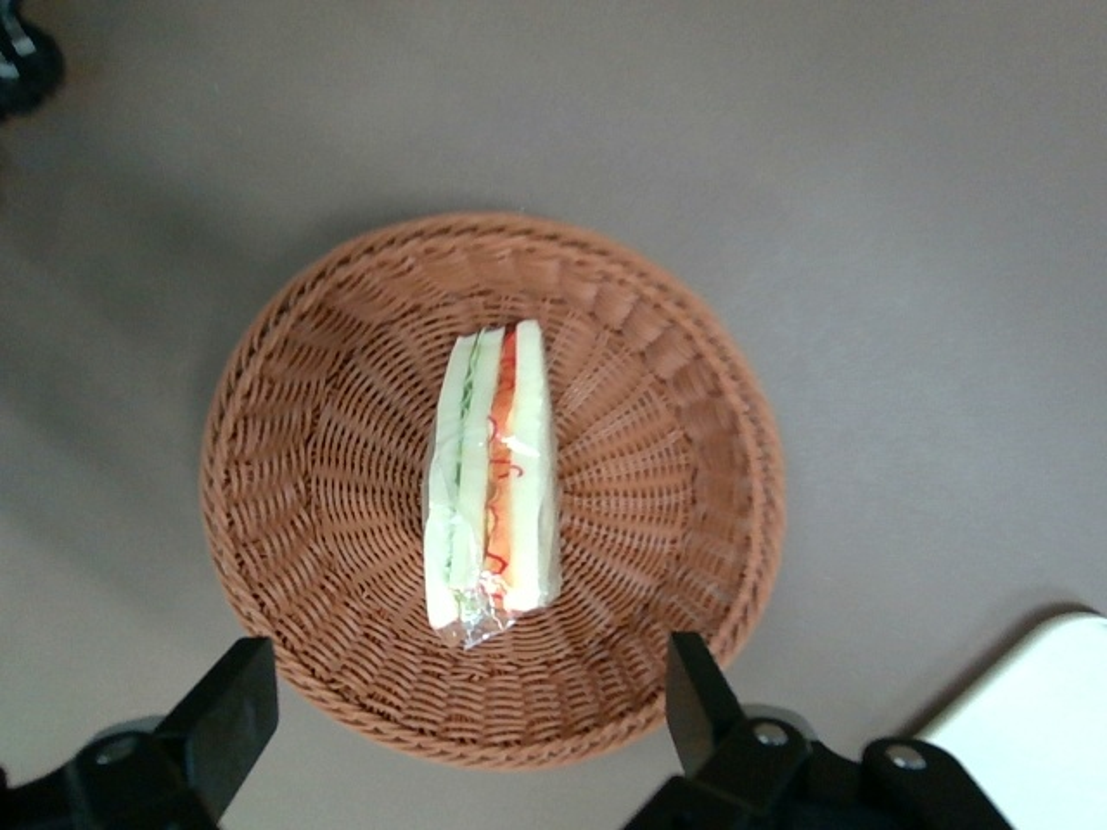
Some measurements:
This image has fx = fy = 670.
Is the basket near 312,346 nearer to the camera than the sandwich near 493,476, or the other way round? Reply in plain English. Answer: Of the sandwich near 493,476 and the basket near 312,346, the camera is closer to the sandwich.
